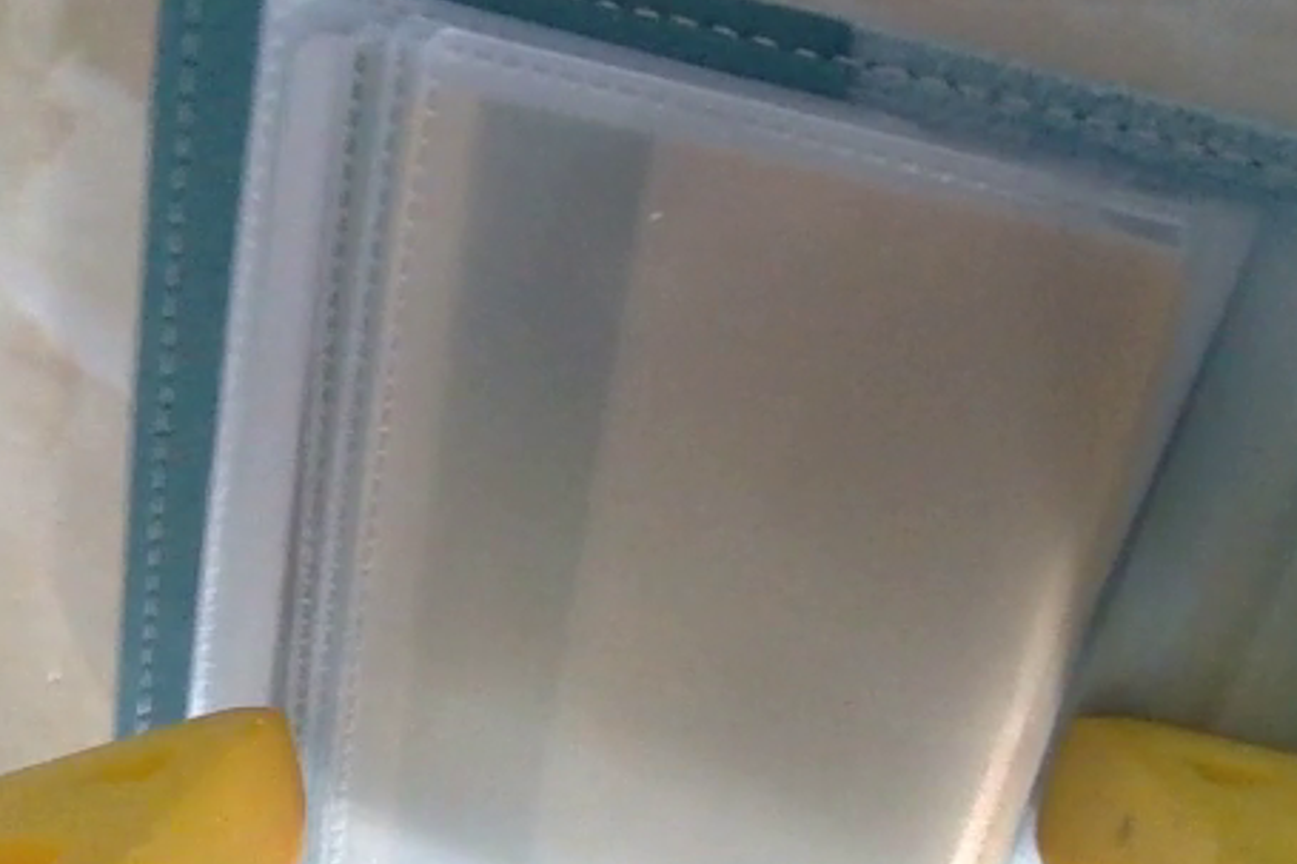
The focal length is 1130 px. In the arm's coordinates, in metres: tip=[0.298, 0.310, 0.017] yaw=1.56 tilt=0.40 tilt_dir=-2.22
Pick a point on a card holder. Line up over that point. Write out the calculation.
Card holder: pixel (679, 389)
Going straight down, the gripper lands at: (703, 766)
Error right in the picture ~ 0.001 m
Error up in the picture ~ 0.034 m
Picture right, in the arm's axes = (cos(yaw), sin(yaw)) = (cos(1.56), sin(1.56)) = (0.011, 1.000)
Picture up, in the arm's axes = (-sin(yaw), cos(yaw)) = (-1.000, 0.011)
Move = error right * picture right + error up * picture up = 0.001 * (0.011, 1.000) + 0.034 * (-1.000, 0.011) = (-0.034, 0.001) m
Goal = tip + move = (0.298, 0.310) + (-0.034, 0.001) = (0.264, 0.311) m
Distance to move = sqrt((-0.034)**2 + 0.001**2) = 0.034 m
Already lined up (within 0.02 m)? 0.034 >= 0.02, so no
